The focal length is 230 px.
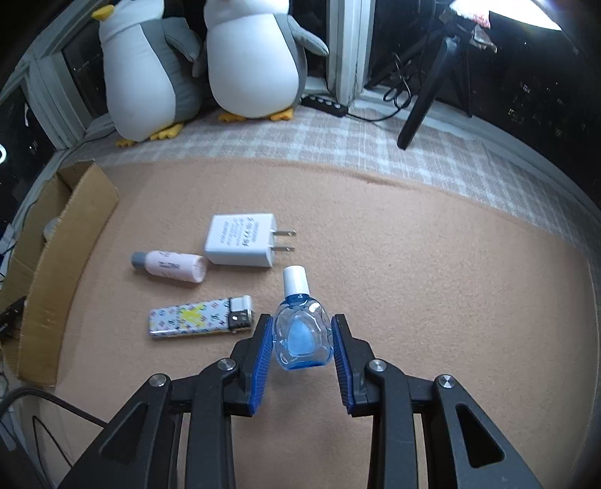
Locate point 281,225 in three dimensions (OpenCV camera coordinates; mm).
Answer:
(-17, -29, 187)

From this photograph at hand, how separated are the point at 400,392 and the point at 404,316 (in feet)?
0.325

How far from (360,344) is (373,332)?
0.063m

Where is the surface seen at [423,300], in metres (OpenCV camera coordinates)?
(0.092, 0.030, 0.156)

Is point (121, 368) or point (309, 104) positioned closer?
point (121, 368)

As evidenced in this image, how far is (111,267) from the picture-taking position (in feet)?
0.578

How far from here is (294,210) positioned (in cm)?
19.3

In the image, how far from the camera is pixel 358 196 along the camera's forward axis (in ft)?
0.654

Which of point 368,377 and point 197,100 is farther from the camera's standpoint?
point 197,100

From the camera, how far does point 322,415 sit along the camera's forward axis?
0.126m

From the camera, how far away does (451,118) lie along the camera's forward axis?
26.0cm

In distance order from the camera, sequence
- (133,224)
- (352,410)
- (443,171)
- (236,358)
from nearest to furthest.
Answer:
(352,410) < (236,358) < (133,224) < (443,171)

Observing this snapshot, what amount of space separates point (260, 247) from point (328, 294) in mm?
58

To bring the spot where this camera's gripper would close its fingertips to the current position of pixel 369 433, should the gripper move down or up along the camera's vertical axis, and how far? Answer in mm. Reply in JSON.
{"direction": "down", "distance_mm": 78}

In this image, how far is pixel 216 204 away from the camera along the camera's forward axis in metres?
0.200

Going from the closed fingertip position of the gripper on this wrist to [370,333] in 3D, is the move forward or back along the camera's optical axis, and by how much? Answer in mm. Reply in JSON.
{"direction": "forward", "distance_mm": 19}

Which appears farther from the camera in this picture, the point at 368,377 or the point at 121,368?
the point at 121,368

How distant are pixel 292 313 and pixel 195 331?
0.249ft

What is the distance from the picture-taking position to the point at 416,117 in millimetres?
203

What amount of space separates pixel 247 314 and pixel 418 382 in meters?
0.110

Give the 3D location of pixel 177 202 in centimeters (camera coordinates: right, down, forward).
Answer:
(-12.5, -5.9, 20.5)

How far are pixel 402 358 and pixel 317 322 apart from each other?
7.6cm

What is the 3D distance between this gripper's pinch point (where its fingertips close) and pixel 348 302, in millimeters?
44

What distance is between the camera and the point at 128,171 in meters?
0.240

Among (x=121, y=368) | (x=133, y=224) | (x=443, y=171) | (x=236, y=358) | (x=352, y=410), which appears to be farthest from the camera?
(x=443, y=171)

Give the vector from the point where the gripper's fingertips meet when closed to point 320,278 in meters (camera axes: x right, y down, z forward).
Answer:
(0.013, -0.024, 0.038)

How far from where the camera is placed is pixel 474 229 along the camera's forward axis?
18.2 centimetres
